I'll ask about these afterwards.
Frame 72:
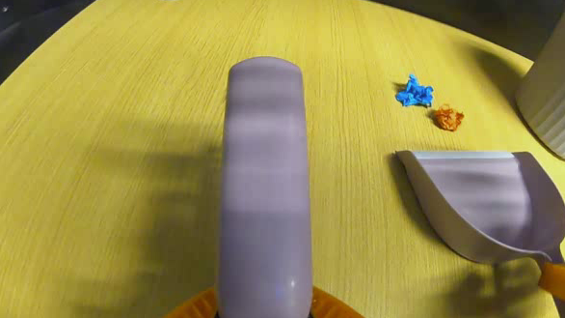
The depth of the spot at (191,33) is 0.393 m.
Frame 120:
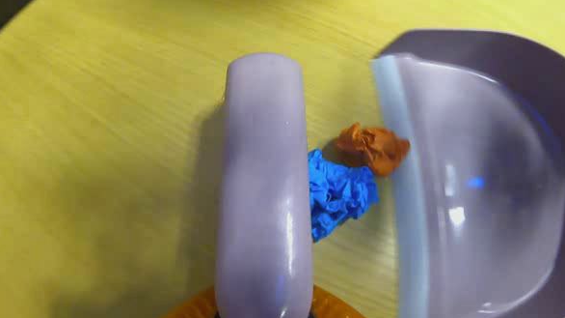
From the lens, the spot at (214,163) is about 0.163 m away.
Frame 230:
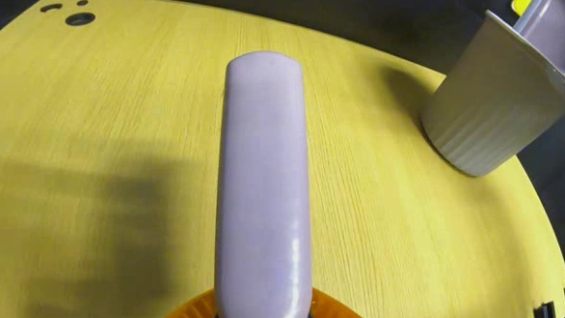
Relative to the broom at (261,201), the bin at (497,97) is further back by 0.243 m.
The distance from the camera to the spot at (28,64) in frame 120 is 0.180 m.
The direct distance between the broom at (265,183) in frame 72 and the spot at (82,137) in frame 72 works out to 0.246 m.
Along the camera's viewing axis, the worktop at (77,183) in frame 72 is 0.231 m out.
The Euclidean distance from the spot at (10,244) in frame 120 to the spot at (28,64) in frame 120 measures 0.164 m.
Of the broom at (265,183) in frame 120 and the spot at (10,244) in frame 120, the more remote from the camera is the spot at (10,244) in frame 120.
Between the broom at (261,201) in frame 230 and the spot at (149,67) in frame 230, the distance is 0.365 m.
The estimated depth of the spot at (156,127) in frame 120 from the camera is 0.168 m.
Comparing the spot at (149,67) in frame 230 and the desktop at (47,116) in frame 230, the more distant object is the spot at (149,67) in frame 230.
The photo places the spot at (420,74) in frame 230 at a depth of 0.670 m.
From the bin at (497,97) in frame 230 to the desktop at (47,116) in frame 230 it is 0.592 m.
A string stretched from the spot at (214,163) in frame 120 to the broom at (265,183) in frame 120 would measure 0.061 m.
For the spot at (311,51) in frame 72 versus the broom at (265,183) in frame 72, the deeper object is the spot at (311,51) in frame 72.
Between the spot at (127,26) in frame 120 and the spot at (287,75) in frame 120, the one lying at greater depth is the spot at (127,26) in frame 120.
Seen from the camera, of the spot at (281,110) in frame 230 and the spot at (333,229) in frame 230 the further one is the spot at (333,229) in frame 230.
